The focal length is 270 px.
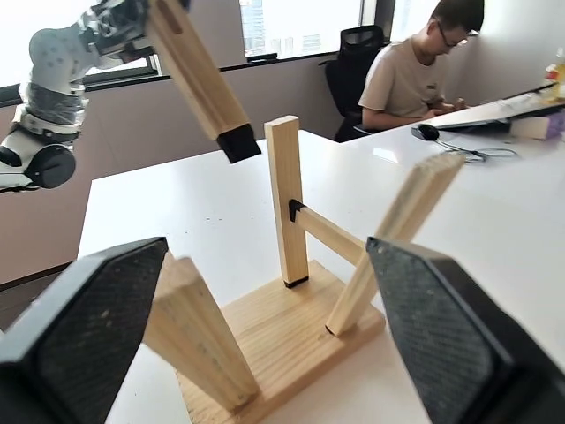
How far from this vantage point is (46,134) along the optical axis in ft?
1.171

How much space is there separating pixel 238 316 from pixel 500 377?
0.324 m

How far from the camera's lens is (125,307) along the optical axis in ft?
0.248

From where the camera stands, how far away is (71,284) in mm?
63

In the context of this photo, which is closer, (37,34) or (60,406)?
(60,406)

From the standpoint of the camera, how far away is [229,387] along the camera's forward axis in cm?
22.0

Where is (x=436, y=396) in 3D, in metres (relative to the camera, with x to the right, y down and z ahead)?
(0.037, 0.039, 0.062)

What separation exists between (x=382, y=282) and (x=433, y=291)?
0.094 ft

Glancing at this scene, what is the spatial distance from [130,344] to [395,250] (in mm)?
84

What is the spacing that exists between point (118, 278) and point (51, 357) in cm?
2.4

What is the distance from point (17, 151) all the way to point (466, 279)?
19.58 inches

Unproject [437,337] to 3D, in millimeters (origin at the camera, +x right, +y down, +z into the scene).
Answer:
(37, 25, 62)

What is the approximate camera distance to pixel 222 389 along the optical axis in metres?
0.218

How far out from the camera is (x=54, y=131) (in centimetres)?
35.8

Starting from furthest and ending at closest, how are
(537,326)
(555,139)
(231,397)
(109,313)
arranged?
(555,139)
(537,326)
(231,397)
(109,313)

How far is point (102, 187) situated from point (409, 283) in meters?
0.867

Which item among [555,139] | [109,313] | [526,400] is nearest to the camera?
[526,400]

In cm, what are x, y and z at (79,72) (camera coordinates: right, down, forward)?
(-23.1, -18.3, 31.5)

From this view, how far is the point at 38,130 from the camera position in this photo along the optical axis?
351mm

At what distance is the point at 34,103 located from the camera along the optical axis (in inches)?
12.99

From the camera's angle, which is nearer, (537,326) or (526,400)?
(526,400)

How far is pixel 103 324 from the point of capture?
67mm

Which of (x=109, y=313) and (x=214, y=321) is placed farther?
(x=214, y=321)
